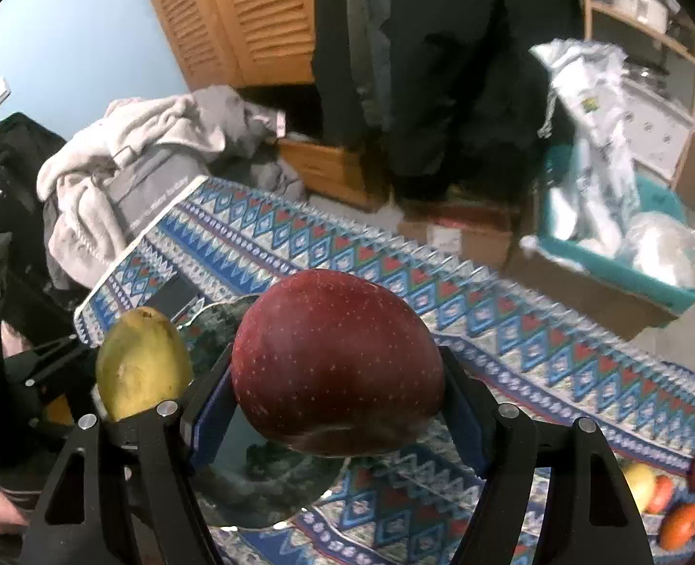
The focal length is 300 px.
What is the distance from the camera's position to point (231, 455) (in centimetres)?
25.5

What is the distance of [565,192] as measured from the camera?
15.98 inches

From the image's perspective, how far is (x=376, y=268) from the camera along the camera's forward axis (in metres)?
0.349

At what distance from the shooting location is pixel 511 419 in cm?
6.8

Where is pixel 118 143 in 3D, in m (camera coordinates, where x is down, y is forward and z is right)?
(-0.266, 0.402, -0.439)

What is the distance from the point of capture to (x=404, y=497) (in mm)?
196

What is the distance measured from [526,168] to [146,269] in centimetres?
71.0

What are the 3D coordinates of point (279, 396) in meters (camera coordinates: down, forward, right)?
(0.032, 0.079, -0.019)

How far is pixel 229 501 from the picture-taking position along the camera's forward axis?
0.719 ft

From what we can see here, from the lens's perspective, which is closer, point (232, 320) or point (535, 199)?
point (232, 320)

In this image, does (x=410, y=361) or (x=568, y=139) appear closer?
(x=410, y=361)

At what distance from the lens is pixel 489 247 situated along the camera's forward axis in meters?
0.619

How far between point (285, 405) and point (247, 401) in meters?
0.015

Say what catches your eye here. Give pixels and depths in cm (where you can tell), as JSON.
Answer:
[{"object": "dark red apple", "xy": [336, 361], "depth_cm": 7.8}, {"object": "patterned cloth", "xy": [674, 492]}]

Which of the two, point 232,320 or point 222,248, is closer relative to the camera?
point 232,320

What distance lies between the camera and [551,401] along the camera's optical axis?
0.226m

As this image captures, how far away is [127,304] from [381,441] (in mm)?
486

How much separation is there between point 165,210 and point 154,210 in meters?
0.036
